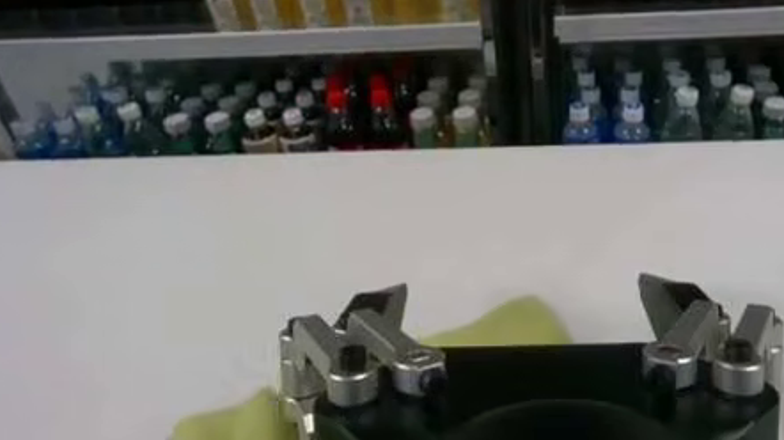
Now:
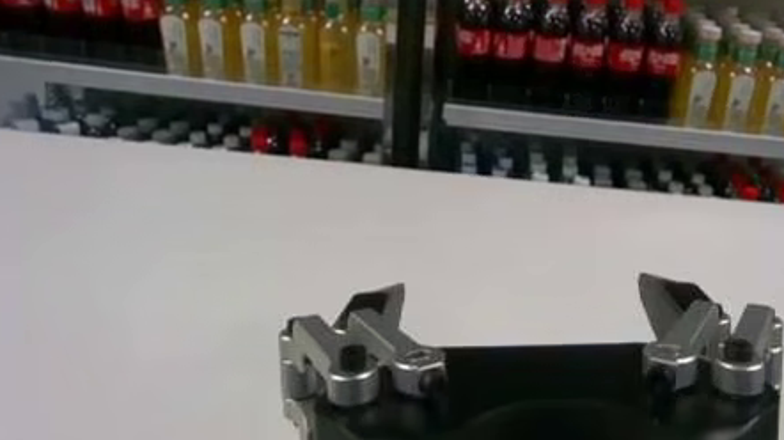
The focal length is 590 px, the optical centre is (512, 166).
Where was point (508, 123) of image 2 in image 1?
[638, 30]
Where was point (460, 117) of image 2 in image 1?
[576, 32]
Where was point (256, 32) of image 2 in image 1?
out of view
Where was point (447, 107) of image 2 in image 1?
[559, 20]
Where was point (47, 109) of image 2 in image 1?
[106, 90]
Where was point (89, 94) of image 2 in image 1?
[147, 67]
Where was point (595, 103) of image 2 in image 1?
out of view
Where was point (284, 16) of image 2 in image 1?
out of view
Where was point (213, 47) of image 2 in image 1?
out of view
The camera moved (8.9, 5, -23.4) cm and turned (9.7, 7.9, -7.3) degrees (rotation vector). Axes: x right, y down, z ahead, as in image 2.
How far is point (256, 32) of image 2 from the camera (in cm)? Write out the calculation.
In image 1: out of view, so can't triangulate
Depth by eye ~ 107.6 cm
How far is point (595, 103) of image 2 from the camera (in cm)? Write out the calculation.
In image 1: out of view, so can't triangulate
Depth by eye ~ 112.6 cm
